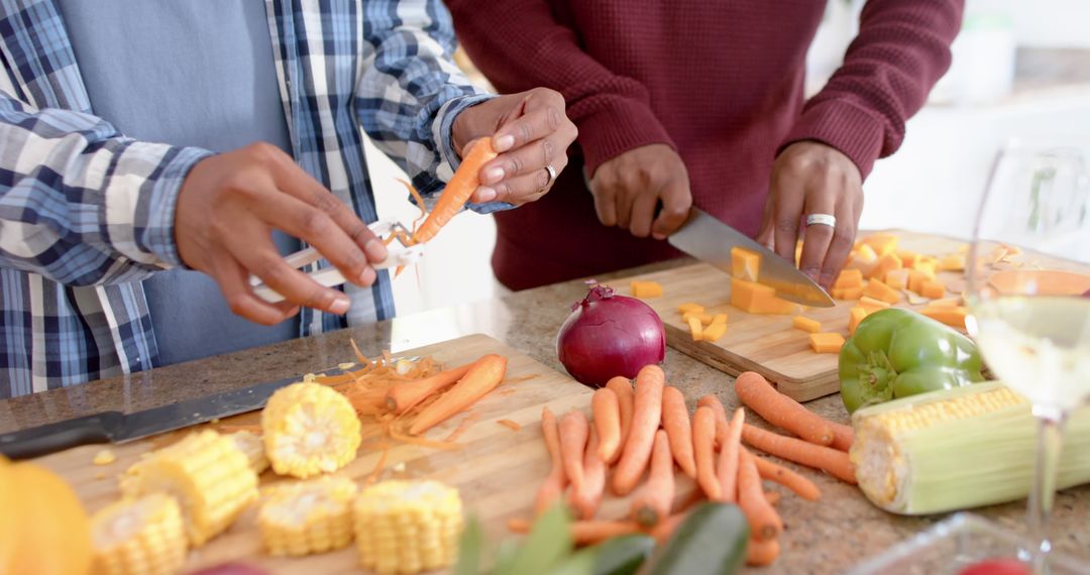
(1) I'm about to grab the chef's knife at (772, 265). How wide is it? Answer in cm. Tell me briefly.
Solution: 3.7 cm wide.
(2) Give an estimate of the overall length of the green bell pepper at (903, 358). Answer in cm. Tell me briefly.
Solution: Somewhere around 9.5 cm.
(3) From the camera's point of view, is the chef's knife at (772, 265) or the peeled carrot at (641, 429) farther away? Answer in a sentence.
Solution: It's the chef's knife.
(4) Tell me the distance from the viewpoint to the green bell pepper at (903, 358). Answer in cm. Tell me briefly.
Solution: 84.6 cm.
